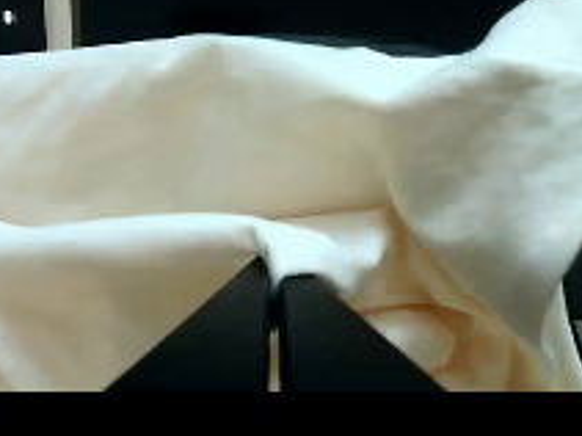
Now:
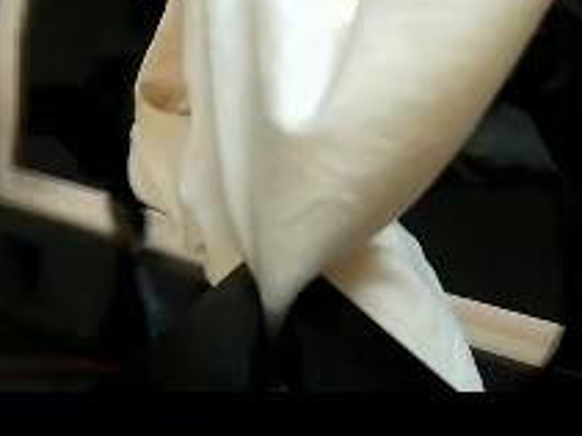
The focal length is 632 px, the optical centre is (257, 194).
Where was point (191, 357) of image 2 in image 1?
on the gripper
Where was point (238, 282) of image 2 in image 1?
on the gripper
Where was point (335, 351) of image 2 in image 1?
on the gripper
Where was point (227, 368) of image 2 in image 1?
on the gripper
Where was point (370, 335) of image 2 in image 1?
on the gripper
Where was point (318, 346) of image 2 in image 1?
on the gripper
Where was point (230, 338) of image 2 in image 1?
on the gripper
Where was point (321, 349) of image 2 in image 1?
on the gripper
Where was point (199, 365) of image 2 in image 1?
on the gripper
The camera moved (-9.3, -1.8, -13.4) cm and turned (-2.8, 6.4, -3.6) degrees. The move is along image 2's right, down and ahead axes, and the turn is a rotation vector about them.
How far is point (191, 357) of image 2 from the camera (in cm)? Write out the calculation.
Same point in image 1: it moves with the camera, so can't triangulate
Depth by eye: about 10.8 cm
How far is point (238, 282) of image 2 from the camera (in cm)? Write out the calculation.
Same point in image 1: it moves with the camera, so can't triangulate
Depth by eye: about 14.2 cm
